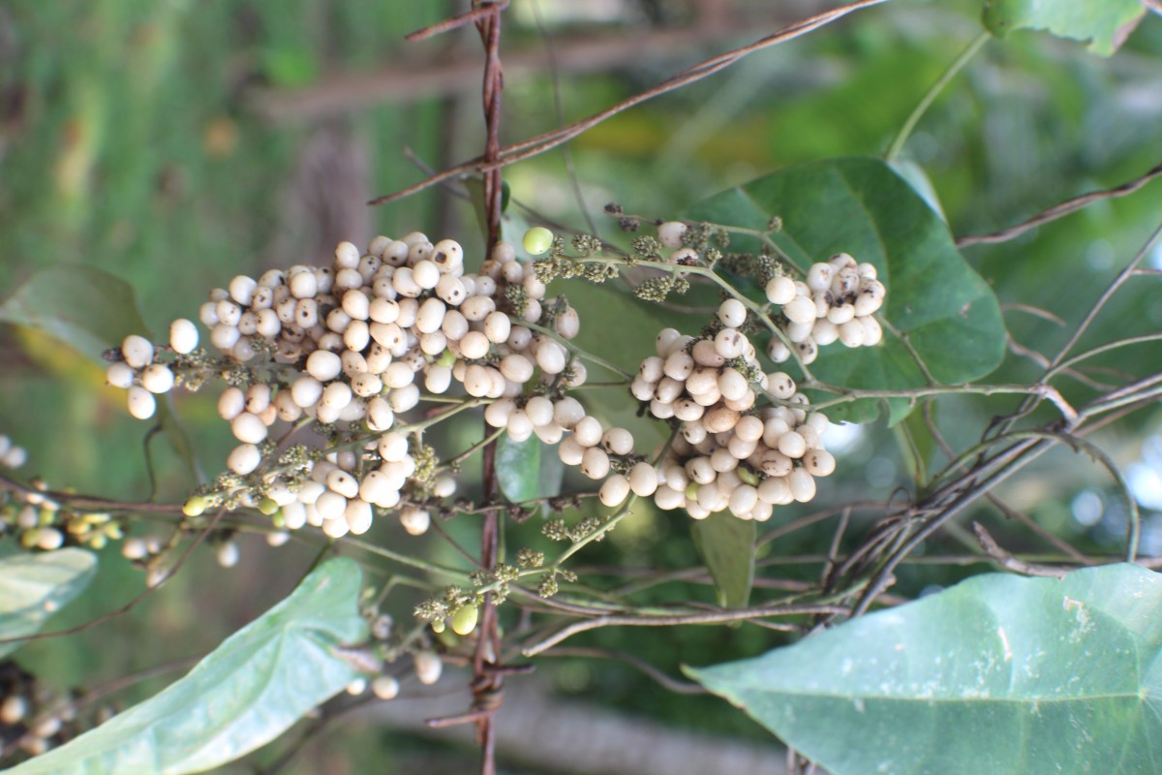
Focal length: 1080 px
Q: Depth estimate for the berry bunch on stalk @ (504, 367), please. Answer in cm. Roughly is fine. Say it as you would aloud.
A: twenty-six centimetres
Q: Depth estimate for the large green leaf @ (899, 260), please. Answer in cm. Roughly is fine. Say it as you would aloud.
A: thirty centimetres
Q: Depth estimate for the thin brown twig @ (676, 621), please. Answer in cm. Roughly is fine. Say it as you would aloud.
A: twenty-seven centimetres
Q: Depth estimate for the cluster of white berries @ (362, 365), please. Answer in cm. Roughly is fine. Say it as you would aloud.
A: twenty-six centimetres
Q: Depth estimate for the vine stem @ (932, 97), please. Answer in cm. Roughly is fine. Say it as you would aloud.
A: thirty-three centimetres
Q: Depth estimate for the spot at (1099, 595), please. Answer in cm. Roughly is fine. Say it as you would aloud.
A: twenty-five centimetres
